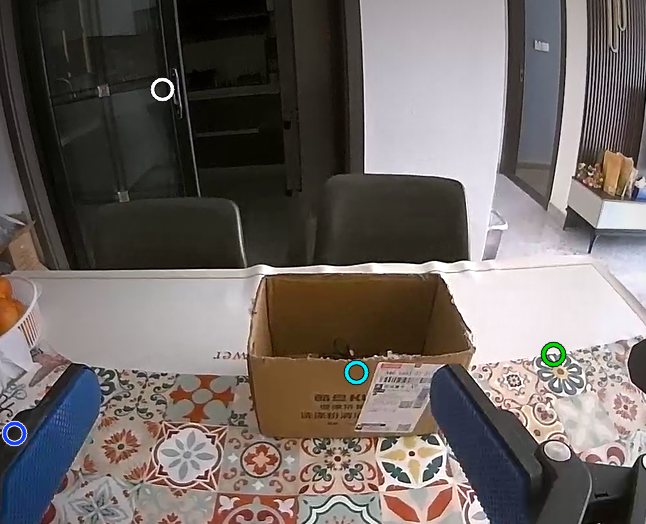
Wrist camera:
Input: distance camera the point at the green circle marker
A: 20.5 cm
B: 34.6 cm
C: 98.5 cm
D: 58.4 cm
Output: D
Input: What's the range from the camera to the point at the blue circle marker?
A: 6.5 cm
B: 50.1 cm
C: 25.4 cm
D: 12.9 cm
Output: A
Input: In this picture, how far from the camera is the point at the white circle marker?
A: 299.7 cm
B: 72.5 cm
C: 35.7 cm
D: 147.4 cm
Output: D
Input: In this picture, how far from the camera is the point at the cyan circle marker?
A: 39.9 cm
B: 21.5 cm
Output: A
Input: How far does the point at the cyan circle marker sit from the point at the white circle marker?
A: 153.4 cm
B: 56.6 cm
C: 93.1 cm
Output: A
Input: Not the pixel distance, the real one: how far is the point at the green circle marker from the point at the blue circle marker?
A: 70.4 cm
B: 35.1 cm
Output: A
